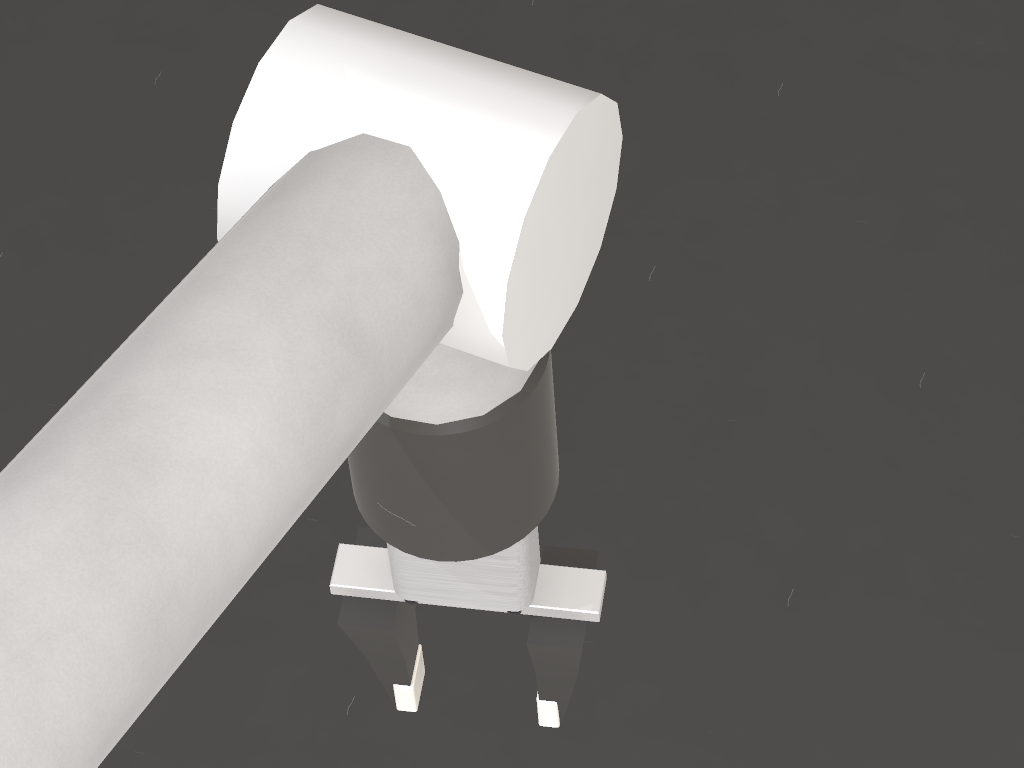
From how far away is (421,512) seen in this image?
938 mm

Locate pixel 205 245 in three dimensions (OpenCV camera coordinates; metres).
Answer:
(-0.268, -0.121, 2.730)

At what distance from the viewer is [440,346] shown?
2.865 ft

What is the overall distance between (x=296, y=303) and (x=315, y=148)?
73 mm

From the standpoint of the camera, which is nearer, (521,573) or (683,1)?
(521,573)

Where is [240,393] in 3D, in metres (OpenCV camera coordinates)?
(-0.065, 0.002, 0.745)

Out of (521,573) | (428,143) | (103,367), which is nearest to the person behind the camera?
(103,367)

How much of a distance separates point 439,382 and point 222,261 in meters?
0.118

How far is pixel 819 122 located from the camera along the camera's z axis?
281.5 cm

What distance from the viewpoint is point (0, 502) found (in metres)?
0.706

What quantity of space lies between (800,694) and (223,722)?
446 millimetres

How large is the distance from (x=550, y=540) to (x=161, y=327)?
1.766 meters

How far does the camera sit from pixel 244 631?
2466 mm

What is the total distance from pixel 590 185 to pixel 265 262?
4.65 inches

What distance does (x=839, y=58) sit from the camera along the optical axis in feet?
9.407

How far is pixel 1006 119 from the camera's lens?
2.814m

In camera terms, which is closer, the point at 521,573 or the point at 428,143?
the point at 428,143

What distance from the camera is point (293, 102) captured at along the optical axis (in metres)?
0.836

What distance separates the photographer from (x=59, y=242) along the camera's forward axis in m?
2.735

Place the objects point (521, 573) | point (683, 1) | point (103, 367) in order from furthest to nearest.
point (683, 1) > point (521, 573) > point (103, 367)

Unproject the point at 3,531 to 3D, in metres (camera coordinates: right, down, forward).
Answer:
(-0.113, 0.033, 0.694)

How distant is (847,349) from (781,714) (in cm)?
37.6
